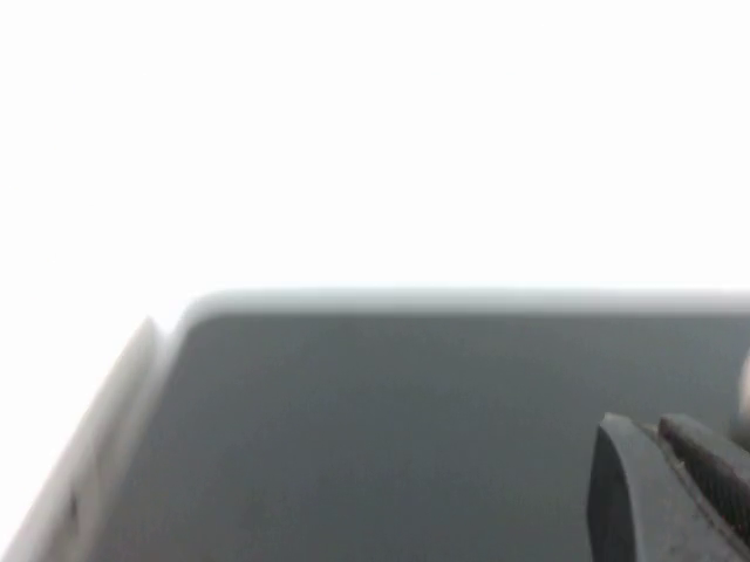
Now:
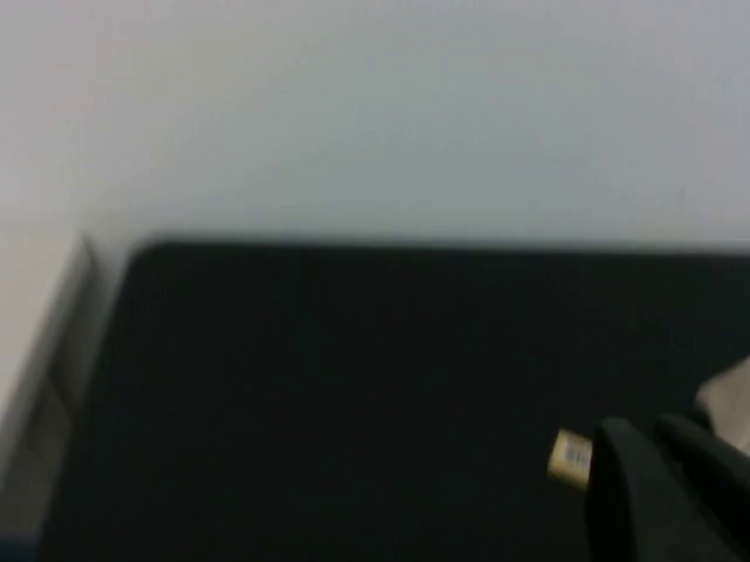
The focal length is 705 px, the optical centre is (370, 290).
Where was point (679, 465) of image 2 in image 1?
on the gripper
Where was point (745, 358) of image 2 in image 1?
out of view
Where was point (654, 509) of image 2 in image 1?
on the gripper
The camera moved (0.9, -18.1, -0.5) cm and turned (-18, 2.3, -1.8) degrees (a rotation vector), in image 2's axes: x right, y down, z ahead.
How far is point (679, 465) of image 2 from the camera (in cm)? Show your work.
Match in image 1: it moves with the camera, so can't triangulate
Depth by eye ≈ 9.4 cm
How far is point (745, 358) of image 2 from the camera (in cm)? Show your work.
Match in image 1: out of view, so can't triangulate
Depth by eye ≈ 53.9 cm
